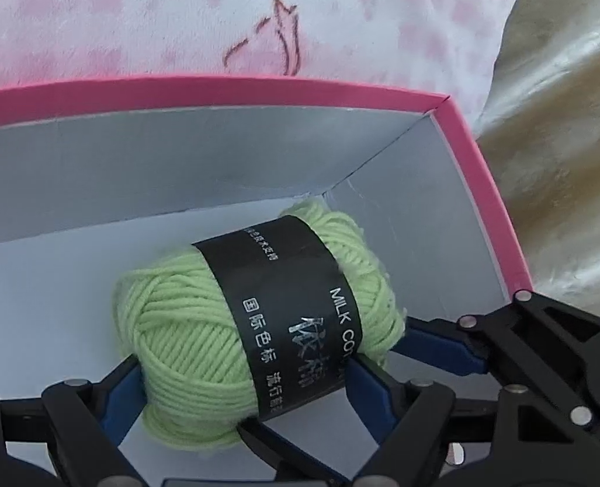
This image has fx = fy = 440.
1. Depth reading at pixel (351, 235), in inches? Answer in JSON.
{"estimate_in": 6}
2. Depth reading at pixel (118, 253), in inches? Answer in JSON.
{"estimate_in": 8}
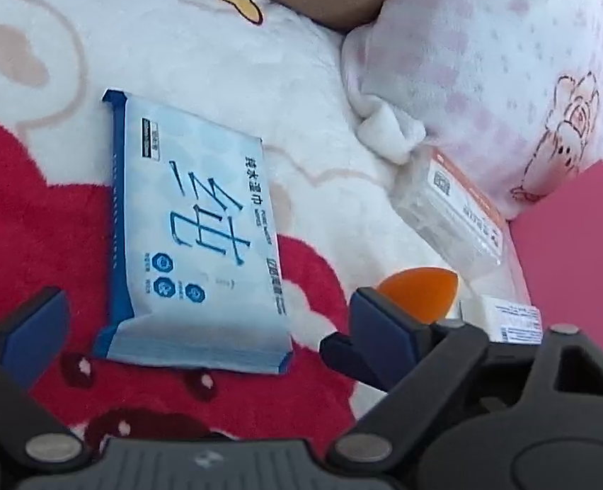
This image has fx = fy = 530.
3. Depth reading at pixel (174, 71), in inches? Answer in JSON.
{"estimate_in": 10}
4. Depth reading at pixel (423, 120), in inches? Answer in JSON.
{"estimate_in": 14}
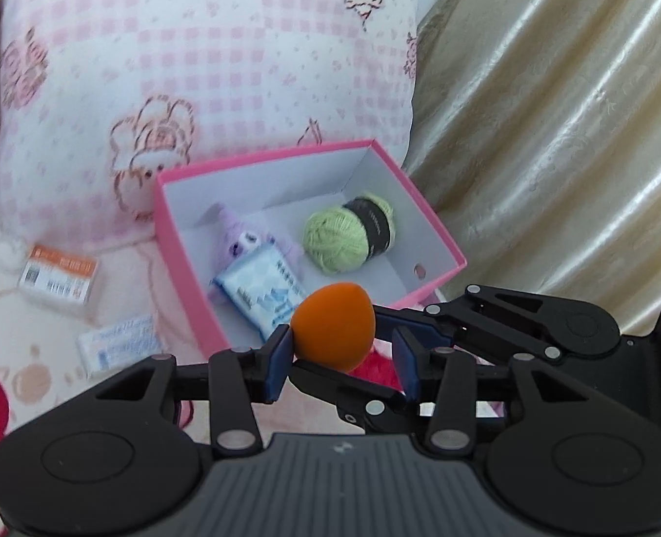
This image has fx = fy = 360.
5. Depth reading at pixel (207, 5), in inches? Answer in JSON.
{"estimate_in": 12}
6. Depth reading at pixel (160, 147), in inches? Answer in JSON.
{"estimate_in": 13}
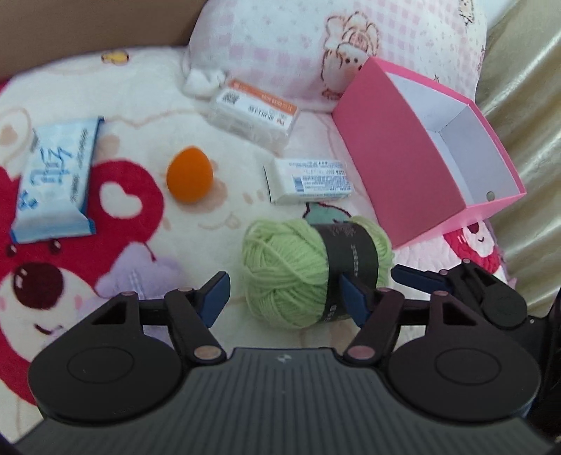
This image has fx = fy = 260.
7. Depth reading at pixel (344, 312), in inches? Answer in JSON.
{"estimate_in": 7}
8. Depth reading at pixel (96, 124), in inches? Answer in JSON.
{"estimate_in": 7}
